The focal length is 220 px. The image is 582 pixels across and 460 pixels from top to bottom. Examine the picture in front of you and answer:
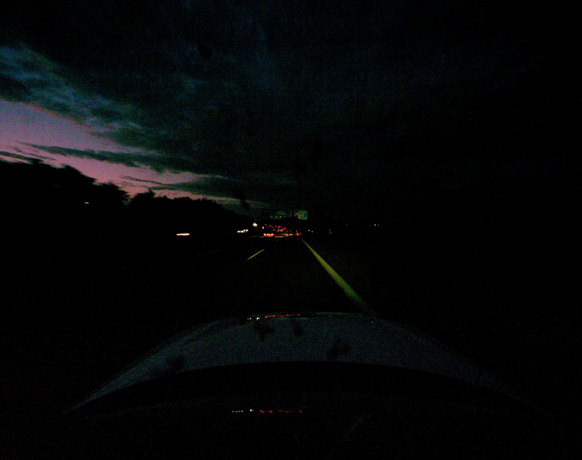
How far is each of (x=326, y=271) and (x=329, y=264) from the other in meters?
1.67

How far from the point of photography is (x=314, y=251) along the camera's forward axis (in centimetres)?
1518

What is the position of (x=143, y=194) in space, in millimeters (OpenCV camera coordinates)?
(-40217, -8878, 57794)

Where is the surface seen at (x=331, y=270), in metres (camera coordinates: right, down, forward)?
(1.37, 1.53, 8.14)

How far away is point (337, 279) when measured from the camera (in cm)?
662

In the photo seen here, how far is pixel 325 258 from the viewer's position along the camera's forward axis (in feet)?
38.7

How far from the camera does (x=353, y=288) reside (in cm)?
570

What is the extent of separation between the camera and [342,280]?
21.3 ft

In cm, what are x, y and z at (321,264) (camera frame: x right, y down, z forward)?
(114, 155, 955)

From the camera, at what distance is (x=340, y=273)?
7.56 m

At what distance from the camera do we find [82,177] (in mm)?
36089

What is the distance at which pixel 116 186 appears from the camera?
43101 millimetres

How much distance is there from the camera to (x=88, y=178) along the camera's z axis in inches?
1447

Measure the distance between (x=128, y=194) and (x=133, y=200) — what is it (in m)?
14.6
